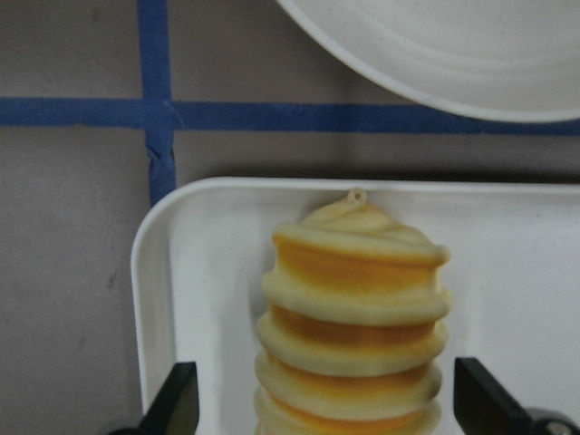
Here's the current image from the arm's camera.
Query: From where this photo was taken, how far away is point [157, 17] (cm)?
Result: 14.3 cm or so.
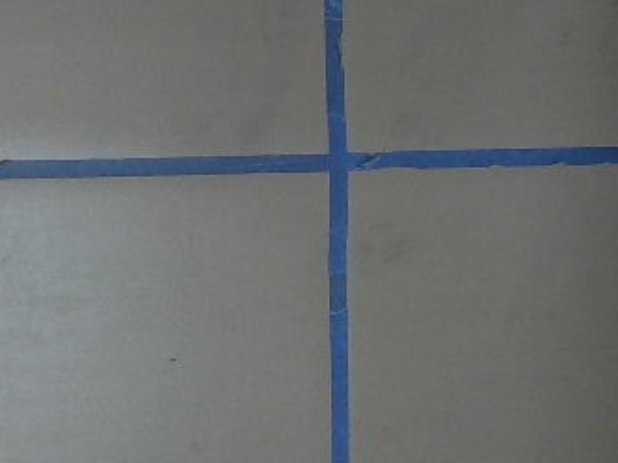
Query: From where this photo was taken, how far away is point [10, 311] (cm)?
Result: 48.4 cm or so.
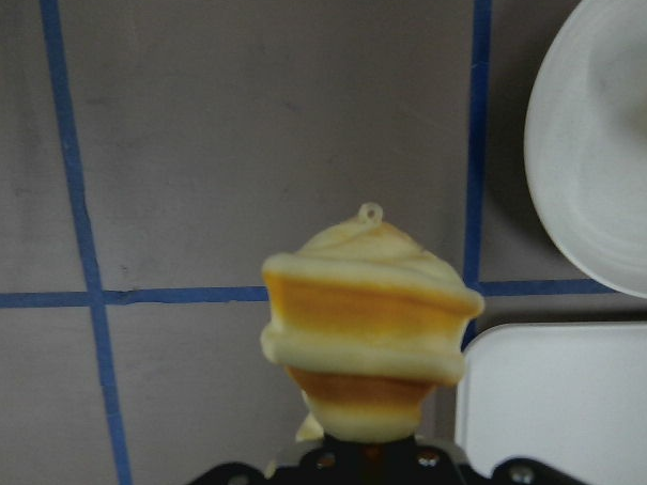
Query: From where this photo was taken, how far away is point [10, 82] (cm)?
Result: 28.1 cm or so.
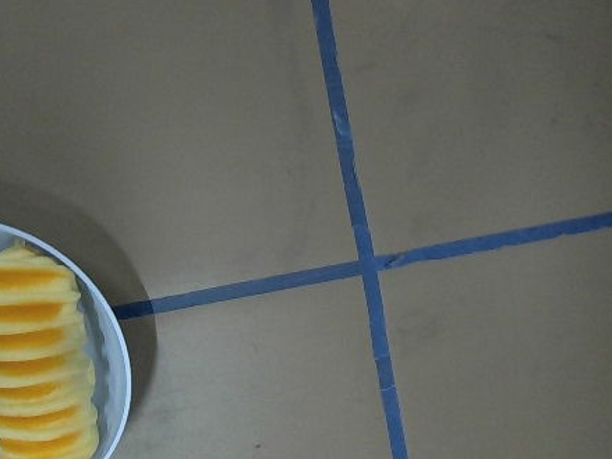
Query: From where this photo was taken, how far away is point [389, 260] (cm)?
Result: 41.3 cm or so.
